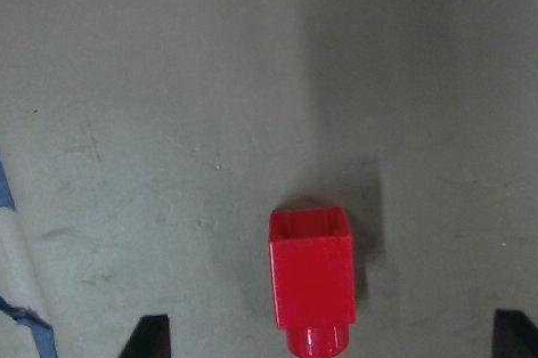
fingers to the red block forward along the approach axis ... 3.8 cm
gripper-frame vertical shift to the red block ... up by 1.3 cm
side shift to align with the red block ... left by 0.4 cm
